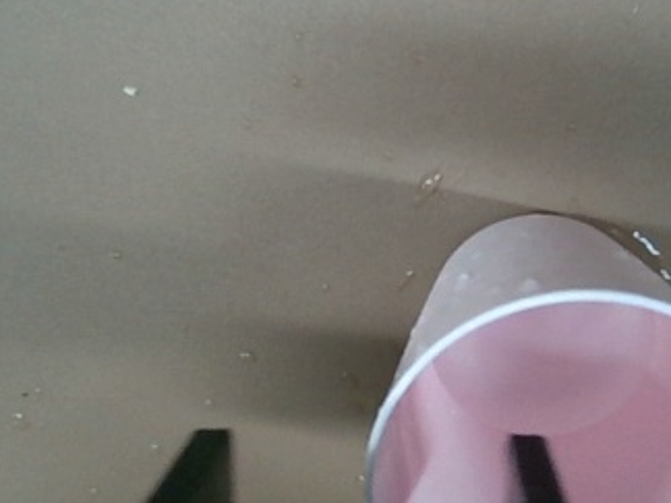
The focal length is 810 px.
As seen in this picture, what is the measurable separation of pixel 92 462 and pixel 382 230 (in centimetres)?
11.6

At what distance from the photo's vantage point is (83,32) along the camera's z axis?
210 millimetres

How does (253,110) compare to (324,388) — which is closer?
(253,110)

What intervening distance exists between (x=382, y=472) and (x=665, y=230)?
10.8 centimetres

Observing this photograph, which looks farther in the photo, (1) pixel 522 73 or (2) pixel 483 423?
(2) pixel 483 423

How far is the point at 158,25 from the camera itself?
20.6cm

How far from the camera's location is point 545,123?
0.200 meters

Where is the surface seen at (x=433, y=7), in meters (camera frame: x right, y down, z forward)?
(0.024, -0.061, 0.194)

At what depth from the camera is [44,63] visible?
0.702 ft

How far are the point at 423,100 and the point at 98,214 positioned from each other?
9.4 cm

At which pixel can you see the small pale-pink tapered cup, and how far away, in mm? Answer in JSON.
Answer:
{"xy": [589, 427], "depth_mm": 217}

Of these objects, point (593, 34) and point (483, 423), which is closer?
point (593, 34)

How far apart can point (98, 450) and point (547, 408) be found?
0.134 meters

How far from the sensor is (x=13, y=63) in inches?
8.47

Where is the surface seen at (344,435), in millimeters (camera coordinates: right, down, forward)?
(3, 54, 239)

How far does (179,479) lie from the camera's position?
0.143m

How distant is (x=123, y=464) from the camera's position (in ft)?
0.828

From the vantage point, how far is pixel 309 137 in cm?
21.0
